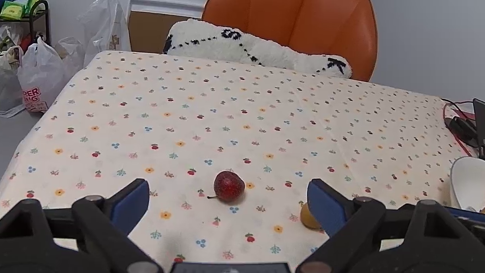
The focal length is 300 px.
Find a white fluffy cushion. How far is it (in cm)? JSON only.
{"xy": [257, 46], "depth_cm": 71.6}
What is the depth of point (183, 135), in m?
0.295
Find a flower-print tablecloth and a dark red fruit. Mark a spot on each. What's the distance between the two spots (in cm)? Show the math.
Flower-print tablecloth: pixel (233, 118), depth ≈ 33.8 cm
Dark red fruit: pixel (229, 185), depth ≈ 22.6 cm
Gap across the image ≈ 5.1 cm
Depth gap = 33.8 - 22.6 = 11.2 cm
Straight-line distance = sqrt(gap across the image^2 + depth gap^2) = sqrt(5.1^2 + 11.2^2) = 12.3 cm
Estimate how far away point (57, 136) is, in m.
0.252
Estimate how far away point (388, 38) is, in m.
1.397
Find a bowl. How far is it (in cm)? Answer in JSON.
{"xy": [471, 181], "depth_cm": 28.2}
